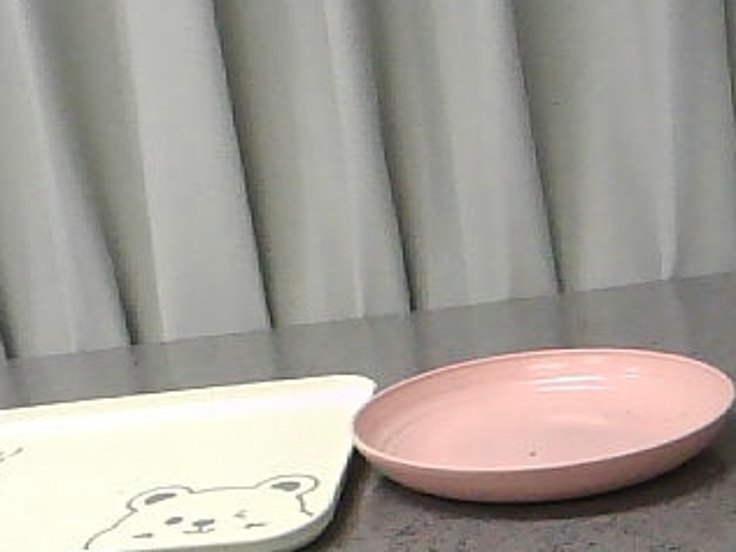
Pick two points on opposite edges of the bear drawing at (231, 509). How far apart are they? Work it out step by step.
Actual size ≈ 9.9 cm
Endpoints: (117, 519), (303, 503)
Size in the image = √((303 − 117)² + (519 − 503)²) = 187 px
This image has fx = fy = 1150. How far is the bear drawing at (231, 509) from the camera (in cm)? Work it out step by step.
Depth = focal length × actual size ÷ size in the image = 1150 × 9.9 ÷ 187 = 60.9 cm
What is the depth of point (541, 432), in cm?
62.0
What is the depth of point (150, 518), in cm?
58.7
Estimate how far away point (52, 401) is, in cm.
87.5
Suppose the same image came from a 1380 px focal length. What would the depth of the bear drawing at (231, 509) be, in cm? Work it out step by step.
Depth = focal length × actual size ÷ size in the image = 1380 × 9.9 ÷ 187 = 73.1 cm
